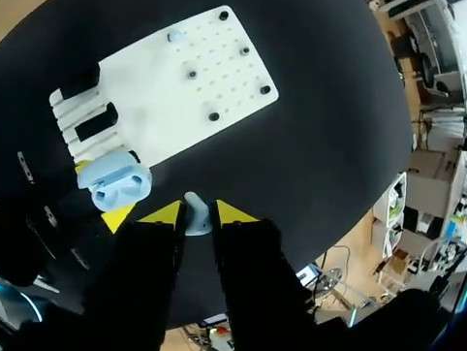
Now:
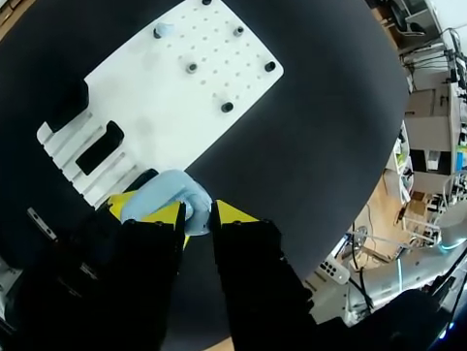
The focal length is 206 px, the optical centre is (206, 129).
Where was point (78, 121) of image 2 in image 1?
[87, 95]
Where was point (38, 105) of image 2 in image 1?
[52, 74]
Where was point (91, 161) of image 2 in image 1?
[87, 131]
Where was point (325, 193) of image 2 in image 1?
[291, 221]
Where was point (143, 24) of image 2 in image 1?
[162, 26]
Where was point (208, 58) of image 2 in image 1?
[209, 69]
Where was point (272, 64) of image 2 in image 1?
[267, 88]
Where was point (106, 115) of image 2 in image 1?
[109, 97]
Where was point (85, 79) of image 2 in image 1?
[100, 62]
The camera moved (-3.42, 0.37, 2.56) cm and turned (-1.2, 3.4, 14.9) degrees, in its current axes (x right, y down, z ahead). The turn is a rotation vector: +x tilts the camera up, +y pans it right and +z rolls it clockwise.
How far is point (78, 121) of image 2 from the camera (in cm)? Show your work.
Same point in image 1: (87, 95)
Lens distortion: too large to triangulate
Depth ≈ 20.3 cm
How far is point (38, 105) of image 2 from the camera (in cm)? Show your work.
Same point in image 1: (52, 74)
Lens distortion: too large to triangulate
Depth ≈ 19.5 cm
